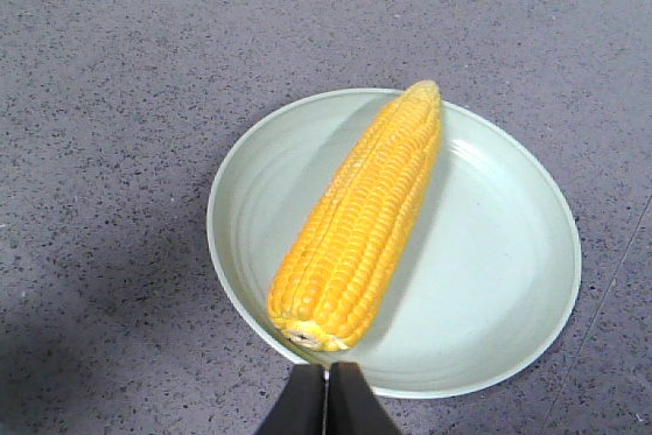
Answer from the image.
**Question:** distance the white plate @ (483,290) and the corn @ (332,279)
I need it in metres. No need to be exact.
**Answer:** I'd say 0.09 metres.

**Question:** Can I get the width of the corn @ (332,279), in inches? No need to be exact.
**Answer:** That'd be about 2 inches.

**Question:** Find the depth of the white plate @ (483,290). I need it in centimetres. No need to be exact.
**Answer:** About 31 centimetres from the camera.

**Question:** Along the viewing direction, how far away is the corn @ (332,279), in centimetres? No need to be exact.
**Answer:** About 26 centimetres.

